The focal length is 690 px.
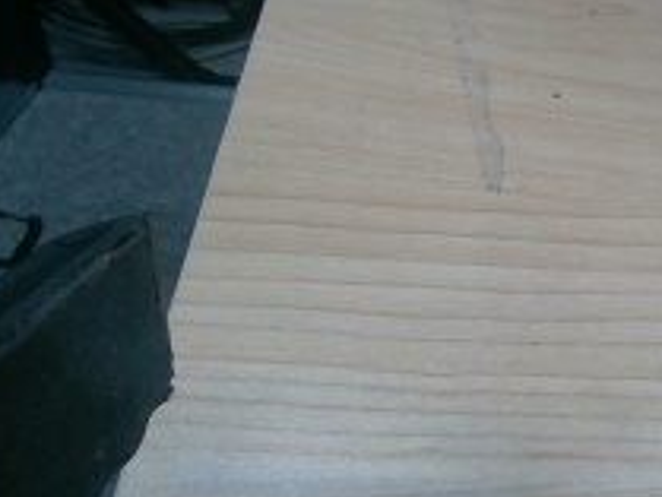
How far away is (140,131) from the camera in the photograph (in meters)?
1.257

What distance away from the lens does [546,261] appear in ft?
0.586

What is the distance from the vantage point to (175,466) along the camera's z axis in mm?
138

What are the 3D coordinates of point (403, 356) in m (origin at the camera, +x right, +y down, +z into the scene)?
(0.017, 0.024, 0.157)

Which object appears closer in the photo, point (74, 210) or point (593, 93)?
point (593, 93)

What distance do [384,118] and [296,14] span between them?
7.9 cm

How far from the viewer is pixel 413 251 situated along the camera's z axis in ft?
0.592

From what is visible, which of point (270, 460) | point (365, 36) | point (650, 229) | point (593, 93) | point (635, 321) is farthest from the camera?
point (365, 36)

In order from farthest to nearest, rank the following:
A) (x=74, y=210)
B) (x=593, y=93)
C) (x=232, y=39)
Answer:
1. (x=232, y=39)
2. (x=74, y=210)
3. (x=593, y=93)

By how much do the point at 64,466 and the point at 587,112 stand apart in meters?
0.210

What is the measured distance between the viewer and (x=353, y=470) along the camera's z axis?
13.7 centimetres

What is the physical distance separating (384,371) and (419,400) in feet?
0.034

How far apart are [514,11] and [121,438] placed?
0.263 metres

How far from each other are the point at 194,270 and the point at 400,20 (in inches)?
6.05

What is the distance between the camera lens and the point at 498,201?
19.6 cm

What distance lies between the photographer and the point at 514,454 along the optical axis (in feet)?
0.455

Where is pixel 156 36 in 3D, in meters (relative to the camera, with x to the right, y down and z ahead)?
(-0.318, -0.396, 1.323)

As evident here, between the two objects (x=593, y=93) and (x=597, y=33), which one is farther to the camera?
(x=597, y=33)

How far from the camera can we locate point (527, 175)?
0.674 feet

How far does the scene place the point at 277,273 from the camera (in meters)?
0.174

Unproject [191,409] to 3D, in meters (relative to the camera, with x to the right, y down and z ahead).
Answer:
(-0.028, 0.033, 0.147)

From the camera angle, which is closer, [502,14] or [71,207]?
[502,14]

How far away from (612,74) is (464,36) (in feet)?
0.201
